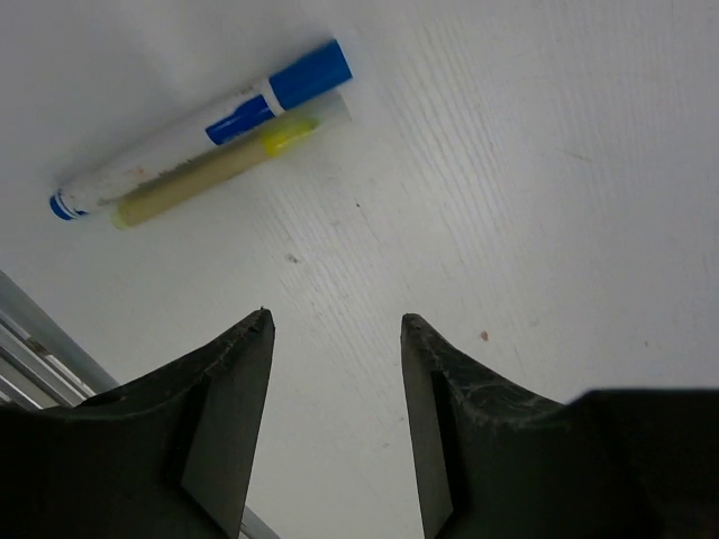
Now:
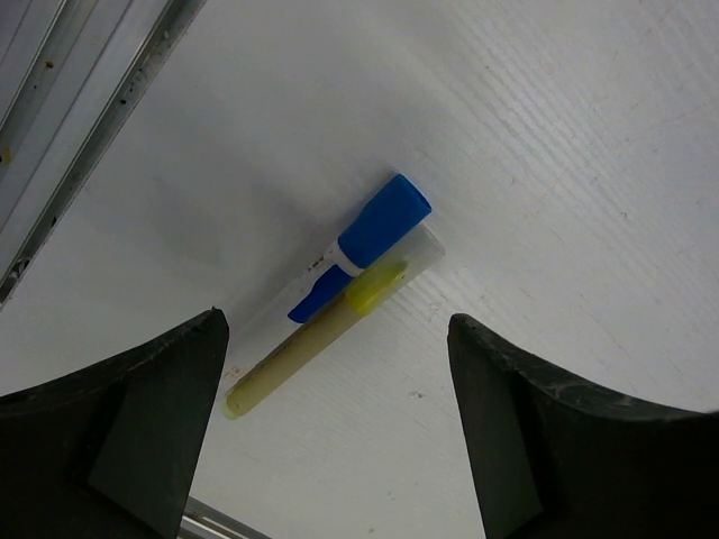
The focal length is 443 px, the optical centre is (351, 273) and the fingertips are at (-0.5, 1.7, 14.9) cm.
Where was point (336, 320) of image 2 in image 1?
[247, 153]
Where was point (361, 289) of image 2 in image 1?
[276, 131]
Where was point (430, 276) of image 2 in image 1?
[336, 139]
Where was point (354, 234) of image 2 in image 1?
[285, 78]
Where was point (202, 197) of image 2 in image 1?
out of view
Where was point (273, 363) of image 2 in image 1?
[178, 178]
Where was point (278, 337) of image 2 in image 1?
[190, 150]
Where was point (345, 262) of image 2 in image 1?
[271, 96]
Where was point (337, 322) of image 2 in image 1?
[247, 156]
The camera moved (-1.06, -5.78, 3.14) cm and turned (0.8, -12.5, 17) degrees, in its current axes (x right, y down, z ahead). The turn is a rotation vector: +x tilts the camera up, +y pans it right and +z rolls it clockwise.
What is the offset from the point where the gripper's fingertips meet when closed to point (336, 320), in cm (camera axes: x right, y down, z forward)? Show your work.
Match in image 1: (247, 153)
Lens distortion: small
Without the rotation = (247, 153) rotated by (-0.8, 12.5, -17) degrees = (316, 184)
Shift in y = 184 − 320 = -136 px
Pixels from centre = 184 − 273 = -89 px
Depth = (focal length × move down − pixels from centre × move ahead) / shift = (443 × (-5.78) − (-89) × 3.14) / (-136) = (-2560.54 − (-279.46)) / (-136) = -2281.08 / (-136) = 16.8 cm
Right of the camera = (x − centre x) × depth / focal length = (336 − 351) × 16.8 / 443 = -0.6 cm
Down from the camera = (y − centre y) × depth / focal length = (320 − 273) × 16.8 / 443 = 1.8 cm
From the fingertips = (right, down, depth) − fingertips = (-0.6, 1.8, 16.8) − (-0.5, 1.7, 14.9) = (-0.1, 0.1, 1.9) cm
Is that point where the fingertips would close? maybe
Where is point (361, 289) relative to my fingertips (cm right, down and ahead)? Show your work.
Match in image 1: (276, 131)
Lens distortion: small
Without the rotation = (276, 131) rotated by (-0.8, 12.5, -17) degrees = (336, 154)
Shift in y = 154 − 289 = -135 px
Pixels from centre = 154 − 273 = -119 px
Depth = (focal length × move down − pixels from centre × move ahead) / shift = (443 × (-5.78) − (-119) × 3.14) / (-135) = (-2560.54 − (-373.66)) / (-135) = -2186.88 / (-135) = 16.2 cm
Right of the camera = (x − centre x) × depth / focal length = (361 − 351) × 16.2 / 443 = 0.4 cm
Down from the camera = (y − centre y) × depth / focal length = (289 − 273) × 16.2 / 443 = 0.6 cm
From the fingertips = (right, down, depth) − fingertips = (0.4, 0.6, 16.2) − (-0.5, 1.7, 14.9) = (0.9, -1.1, 1.3) cm
Is that point where the fingertips would close? no
